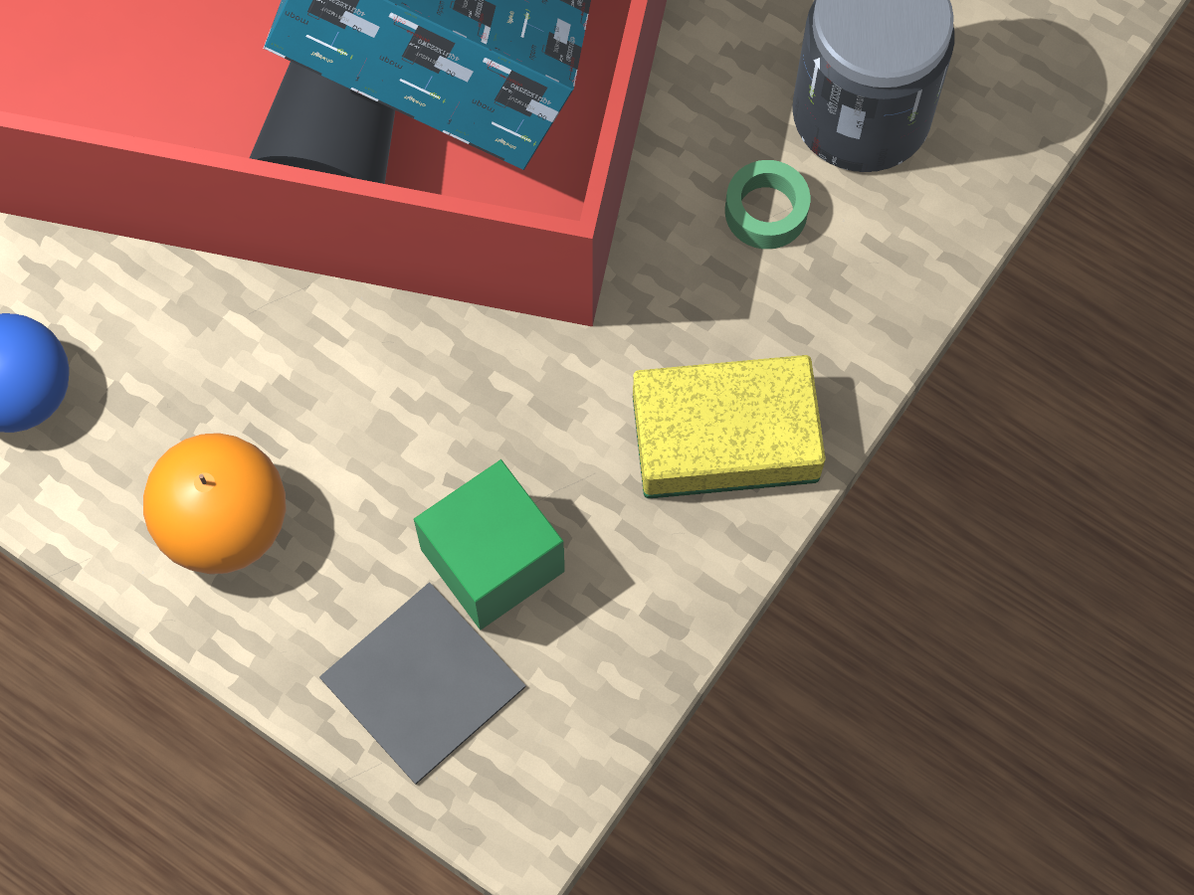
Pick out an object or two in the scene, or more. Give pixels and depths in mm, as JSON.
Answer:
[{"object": "sponge", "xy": [727, 427], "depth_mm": 1263}, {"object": "block", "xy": [491, 544], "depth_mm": 1217}]

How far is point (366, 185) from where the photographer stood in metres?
1.22

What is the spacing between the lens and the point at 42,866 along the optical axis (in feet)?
6.69

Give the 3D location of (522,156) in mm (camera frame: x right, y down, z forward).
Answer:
(-41, -160, 1251)

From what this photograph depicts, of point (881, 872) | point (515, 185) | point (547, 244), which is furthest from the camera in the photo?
point (881, 872)

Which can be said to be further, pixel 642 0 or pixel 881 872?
pixel 881 872

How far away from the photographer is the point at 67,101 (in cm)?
136.9

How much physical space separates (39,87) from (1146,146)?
127.7 centimetres

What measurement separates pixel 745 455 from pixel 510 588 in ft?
0.49

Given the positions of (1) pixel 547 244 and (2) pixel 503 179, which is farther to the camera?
(2) pixel 503 179

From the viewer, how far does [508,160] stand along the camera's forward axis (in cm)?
125.4

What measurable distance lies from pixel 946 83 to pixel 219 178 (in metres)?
0.45

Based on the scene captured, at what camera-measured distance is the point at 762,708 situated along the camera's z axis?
6.854 ft

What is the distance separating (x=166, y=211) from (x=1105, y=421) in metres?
1.16

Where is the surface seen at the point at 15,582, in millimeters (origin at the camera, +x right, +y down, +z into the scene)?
(-544, 126, 2129)

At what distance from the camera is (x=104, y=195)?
4.234ft

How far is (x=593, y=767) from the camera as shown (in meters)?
1.23

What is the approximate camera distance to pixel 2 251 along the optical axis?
1.34m
